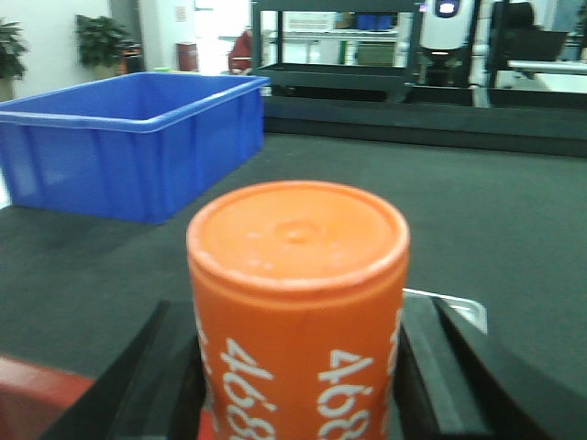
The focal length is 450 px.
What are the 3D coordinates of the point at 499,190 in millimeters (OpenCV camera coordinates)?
(384, -26, 857)

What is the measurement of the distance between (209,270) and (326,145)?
41.39 inches

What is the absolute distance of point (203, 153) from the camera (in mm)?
810

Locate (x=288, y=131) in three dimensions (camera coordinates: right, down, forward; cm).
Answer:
(-1.5, -19.4, 121.1)

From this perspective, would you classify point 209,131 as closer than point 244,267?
No

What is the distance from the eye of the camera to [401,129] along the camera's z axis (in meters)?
1.118

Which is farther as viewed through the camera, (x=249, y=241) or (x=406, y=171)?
(x=406, y=171)

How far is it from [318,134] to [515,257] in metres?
0.653

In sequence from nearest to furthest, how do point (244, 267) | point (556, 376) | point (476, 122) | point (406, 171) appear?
1. point (244, 267)
2. point (556, 376)
3. point (406, 171)
4. point (476, 122)

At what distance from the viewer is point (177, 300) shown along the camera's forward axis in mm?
550

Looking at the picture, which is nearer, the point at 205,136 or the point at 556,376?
the point at 556,376

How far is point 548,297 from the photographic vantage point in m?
0.553

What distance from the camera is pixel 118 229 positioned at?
28.19 inches

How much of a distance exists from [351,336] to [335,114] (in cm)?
110.8

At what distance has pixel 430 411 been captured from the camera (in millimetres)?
75

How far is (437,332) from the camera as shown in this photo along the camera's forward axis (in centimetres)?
9.4

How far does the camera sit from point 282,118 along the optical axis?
1.202 m

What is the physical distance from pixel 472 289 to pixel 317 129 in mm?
702

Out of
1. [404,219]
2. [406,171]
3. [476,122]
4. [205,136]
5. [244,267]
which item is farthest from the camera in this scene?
[476,122]

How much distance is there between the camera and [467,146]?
1083 mm

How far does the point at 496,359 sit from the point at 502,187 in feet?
2.837

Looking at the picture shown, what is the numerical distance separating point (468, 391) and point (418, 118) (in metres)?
1.079

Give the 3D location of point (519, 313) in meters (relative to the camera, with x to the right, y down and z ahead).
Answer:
(0.258, 0.126, 0.524)
